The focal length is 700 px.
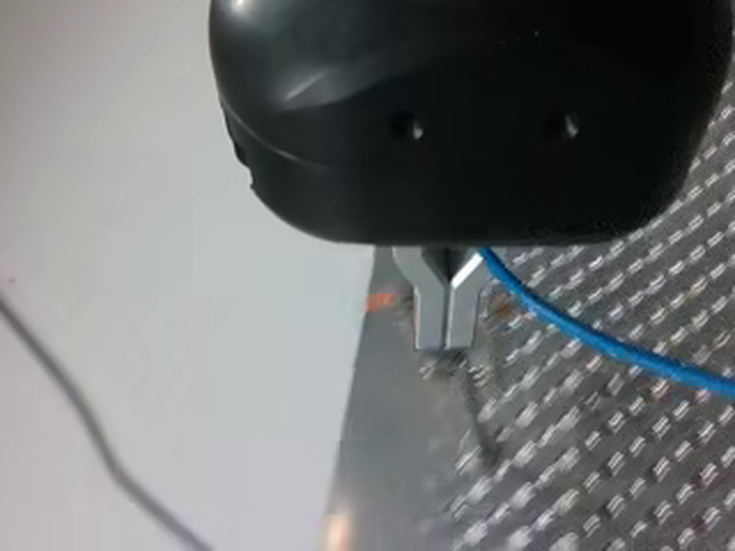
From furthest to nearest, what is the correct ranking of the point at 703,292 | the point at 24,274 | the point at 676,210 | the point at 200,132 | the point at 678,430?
the point at 200,132 → the point at 24,274 → the point at 676,210 → the point at 703,292 → the point at 678,430

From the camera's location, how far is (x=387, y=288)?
0.394 m

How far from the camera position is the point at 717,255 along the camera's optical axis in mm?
363

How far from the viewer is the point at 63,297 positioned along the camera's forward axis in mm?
435

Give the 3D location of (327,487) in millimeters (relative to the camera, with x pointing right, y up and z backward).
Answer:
(-20, -105, -344)

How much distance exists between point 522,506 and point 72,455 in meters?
0.239

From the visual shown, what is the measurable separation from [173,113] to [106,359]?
18.8 centimetres

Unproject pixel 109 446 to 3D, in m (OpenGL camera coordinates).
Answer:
(-0.139, -0.092, -0.380)

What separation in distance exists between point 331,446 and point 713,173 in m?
0.259

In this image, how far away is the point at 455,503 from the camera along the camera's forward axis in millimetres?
328

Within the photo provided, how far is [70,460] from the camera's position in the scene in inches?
14.97

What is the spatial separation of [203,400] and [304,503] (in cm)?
8.3

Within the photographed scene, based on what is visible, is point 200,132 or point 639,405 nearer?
point 639,405

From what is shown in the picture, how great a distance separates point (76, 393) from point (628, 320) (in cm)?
30.5

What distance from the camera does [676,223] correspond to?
1.236 feet

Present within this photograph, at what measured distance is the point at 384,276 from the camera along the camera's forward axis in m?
0.398

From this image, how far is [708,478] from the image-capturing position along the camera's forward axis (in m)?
0.310

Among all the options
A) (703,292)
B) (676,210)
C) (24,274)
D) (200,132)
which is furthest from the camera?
(200,132)

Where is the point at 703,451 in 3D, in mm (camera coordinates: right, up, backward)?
(155, -81, -316)

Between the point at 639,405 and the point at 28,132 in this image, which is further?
the point at 28,132

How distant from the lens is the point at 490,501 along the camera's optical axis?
0.325 m

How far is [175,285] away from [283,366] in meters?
0.092

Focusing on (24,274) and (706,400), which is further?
(24,274)
